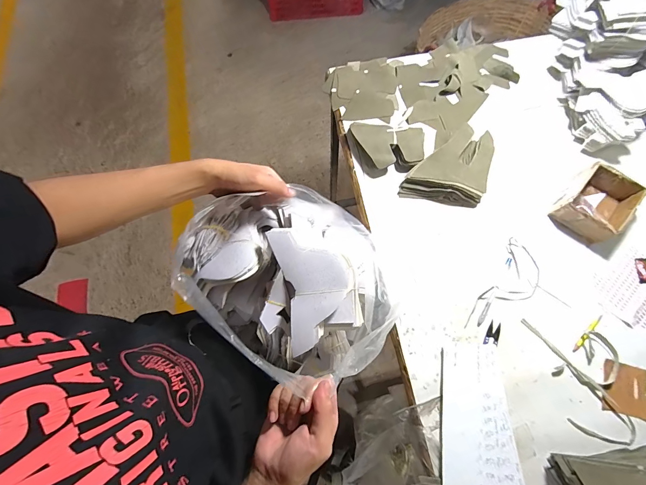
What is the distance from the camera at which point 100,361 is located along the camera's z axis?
27.8 cm

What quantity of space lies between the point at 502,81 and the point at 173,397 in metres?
0.892

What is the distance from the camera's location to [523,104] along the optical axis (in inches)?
28.14

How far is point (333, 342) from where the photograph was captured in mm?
515

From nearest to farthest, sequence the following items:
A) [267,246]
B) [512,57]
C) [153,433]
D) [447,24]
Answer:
[153,433] → [267,246] → [512,57] → [447,24]

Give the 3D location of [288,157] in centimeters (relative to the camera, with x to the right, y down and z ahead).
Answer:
(-19.7, -48.0, 174.2)

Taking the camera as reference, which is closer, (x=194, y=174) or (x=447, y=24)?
(x=194, y=174)

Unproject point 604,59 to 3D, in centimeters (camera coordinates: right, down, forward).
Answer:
(58.7, -38.1, 64.4)

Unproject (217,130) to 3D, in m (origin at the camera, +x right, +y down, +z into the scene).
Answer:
(-0.630, -0.665, 1.829)

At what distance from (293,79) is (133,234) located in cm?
130.0

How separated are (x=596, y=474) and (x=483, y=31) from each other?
1671 mm

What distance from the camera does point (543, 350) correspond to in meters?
0.551

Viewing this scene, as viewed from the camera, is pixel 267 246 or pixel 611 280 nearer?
pixel 267 246

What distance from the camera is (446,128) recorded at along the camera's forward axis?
0.698 metres

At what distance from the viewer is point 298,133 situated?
1.753m

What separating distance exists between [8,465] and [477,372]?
0.580 meters

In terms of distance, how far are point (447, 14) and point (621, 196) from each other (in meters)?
1.150

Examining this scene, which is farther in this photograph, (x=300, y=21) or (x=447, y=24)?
(x=300, y=21)

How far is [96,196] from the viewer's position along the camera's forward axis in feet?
1.236

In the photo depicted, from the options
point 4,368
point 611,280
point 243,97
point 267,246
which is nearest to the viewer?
point 4,368

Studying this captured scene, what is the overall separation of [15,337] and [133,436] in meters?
0.120

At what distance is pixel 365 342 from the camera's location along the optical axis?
39.5 centimetres

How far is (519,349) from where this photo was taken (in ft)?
1.816
